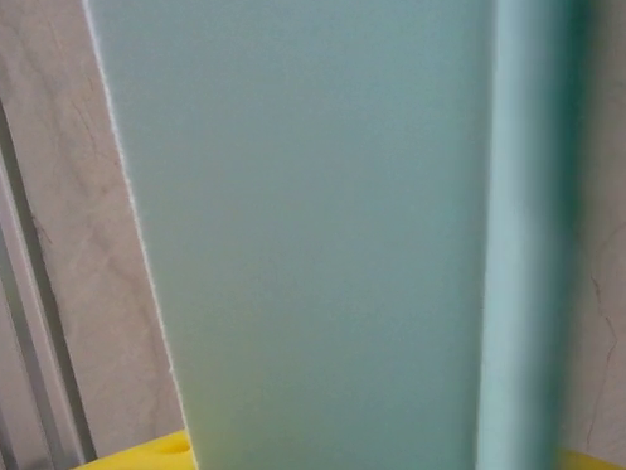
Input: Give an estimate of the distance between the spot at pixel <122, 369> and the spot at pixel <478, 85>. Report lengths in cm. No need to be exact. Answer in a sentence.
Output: The real-world distance between the spot at pixel <122, 369> and the spot at pixel <478, 85> is approximately 24 centimetres.
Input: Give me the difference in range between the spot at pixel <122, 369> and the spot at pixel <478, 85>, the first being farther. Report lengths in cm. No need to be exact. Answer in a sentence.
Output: From the camera, the spot at pixel <122, 369> is more distant than the spot at pixel <478, 85> by 20 centimetres.
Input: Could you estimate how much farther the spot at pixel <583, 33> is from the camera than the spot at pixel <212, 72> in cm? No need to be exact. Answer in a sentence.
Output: The camera's distance to the spot at pixel <583, 33> is greater than its distance to the spot at pixel <212, 72> by 13 centimetres.
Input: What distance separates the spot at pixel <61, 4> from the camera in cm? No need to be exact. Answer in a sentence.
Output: Seen from the camera, the spot at pixel <61, 4> lies at a depth of 22 centimetres.
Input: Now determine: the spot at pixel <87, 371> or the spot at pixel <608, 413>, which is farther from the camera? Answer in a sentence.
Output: Between the spot at pixel <608, 413> and the spot at pixel <87, 371>, the one that lies farther from the camera is the spot at pixel <87, 371>.
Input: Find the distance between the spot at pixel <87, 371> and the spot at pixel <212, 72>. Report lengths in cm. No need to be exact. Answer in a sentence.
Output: The distance separating the spot at pixel <87, 371> and the spot at pixel <212, 72> is roughly 24 centimetres.
